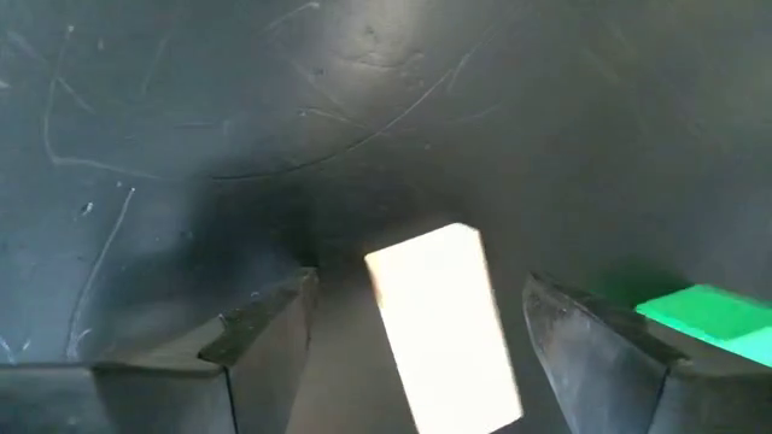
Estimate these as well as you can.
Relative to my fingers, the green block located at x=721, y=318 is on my right.
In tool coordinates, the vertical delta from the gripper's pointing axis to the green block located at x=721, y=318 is 0.9 cm down.
